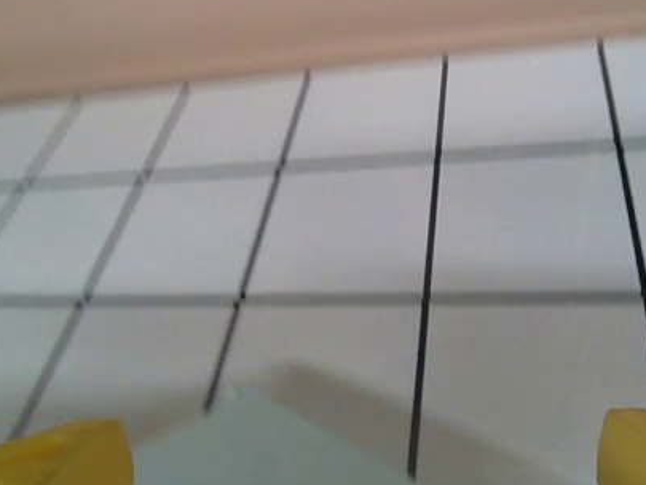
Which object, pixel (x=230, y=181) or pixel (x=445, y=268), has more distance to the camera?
From the camera's viewpoint, the farther of pixel (x=230, y=181) and pixel (x=445, y=268) is pixel (x=230, y=181).
